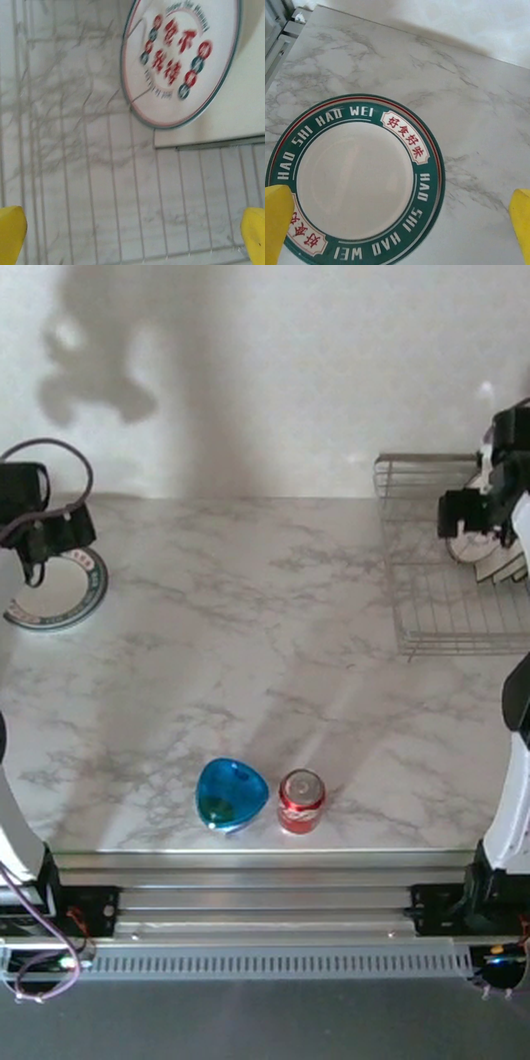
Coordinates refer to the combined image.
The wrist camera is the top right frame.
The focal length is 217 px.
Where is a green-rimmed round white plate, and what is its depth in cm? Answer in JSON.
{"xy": [356, 176], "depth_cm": 24.6}
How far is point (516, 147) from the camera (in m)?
0.302
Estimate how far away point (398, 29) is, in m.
0.349
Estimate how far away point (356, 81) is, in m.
0.313
